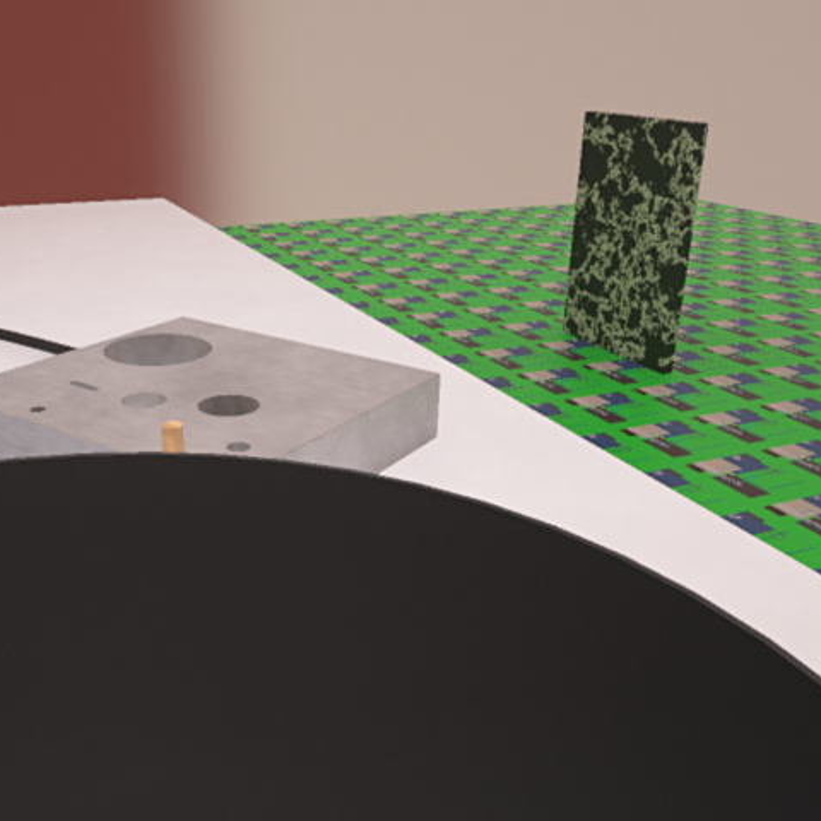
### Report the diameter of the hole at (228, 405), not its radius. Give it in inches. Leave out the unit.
1.0

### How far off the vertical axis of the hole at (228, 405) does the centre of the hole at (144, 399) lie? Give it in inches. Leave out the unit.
1.4

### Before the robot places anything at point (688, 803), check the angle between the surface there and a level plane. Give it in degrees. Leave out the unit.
84

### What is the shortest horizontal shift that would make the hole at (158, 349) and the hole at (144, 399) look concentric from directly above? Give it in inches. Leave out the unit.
2.8

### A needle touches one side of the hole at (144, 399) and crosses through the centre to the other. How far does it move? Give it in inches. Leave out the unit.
0.7

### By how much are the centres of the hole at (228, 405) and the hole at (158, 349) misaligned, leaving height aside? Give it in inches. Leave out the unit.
3.4

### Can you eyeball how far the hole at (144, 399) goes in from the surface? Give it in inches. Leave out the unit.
0.2

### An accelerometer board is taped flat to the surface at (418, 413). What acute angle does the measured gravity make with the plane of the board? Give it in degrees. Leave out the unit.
0

